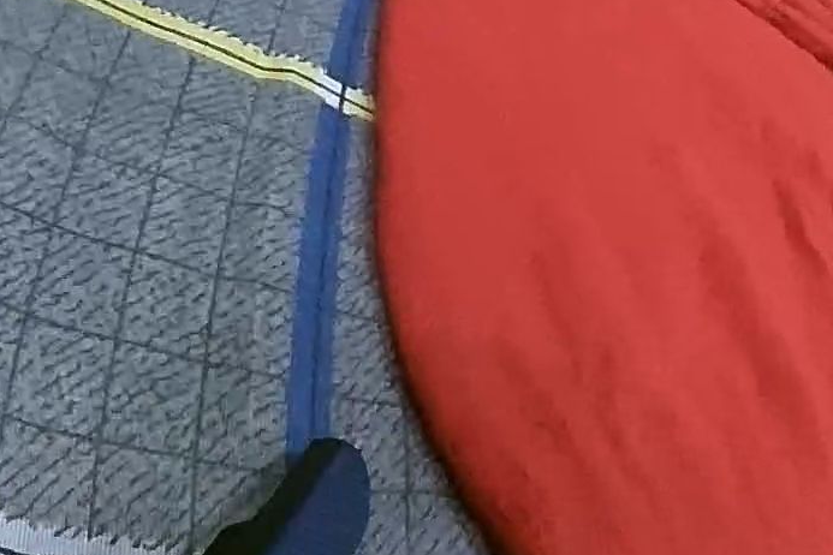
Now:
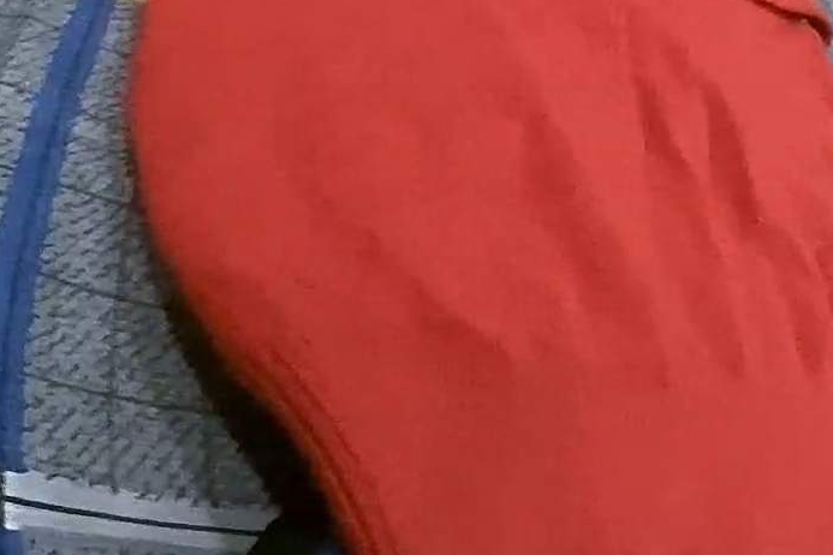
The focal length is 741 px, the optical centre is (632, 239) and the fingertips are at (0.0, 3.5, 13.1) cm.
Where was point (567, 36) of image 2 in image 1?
[712, 135]
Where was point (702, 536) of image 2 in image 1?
out of view
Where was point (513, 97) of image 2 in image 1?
[685, 202]
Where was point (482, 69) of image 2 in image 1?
[658, 176]
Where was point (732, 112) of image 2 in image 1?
out of view
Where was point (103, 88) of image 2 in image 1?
[357, 212]
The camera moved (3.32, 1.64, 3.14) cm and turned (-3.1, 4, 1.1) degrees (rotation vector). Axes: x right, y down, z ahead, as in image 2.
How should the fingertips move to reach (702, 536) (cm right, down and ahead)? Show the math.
In image 1: out of view, so can't triangulate
Depth by eye ≈ 16.3 cm
Right of the camera ≈ 1.6 cm
Down from the camera ≈ 6.9 cm
Offset = (right, down, depth) - fingertips = (1.6, 6.9, 16.3) - (0.0, 3.5, 13.1) = (1.6, 3.4, 3.2) cm
Would the fingertips close on that exact spot? no
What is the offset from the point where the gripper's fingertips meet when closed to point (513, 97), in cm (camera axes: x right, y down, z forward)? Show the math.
In image 1: (685, 202)
Lens distortion: small
Without the rotation = (685, 202) rotated by (3.1, -4, -1.1) degrees = (632, 161)
Disparity in x = 632 - 513 = 119 px
Pixels from centre = 632 - 632 = 0 px
Depth = (focal length * move right - pixels from centre * move ahead) / disparity = (741 * 3.32 - 0 * 3.14) / 119 = (2460.12 - 0) / 119 = 2460.12 / 119 = 20.7 cm
Right of the camera ≈ -3.4 cm
Down from the camera ≈ -4.1 cm
Offset = (right, down, depth) - fingertips = (-3.4, -4.1, 20.7) - (0.0, 3.5, 13.1) = (-3.4, -7.6, 7.6) cm
Would the fingertips close on that exact spot? no
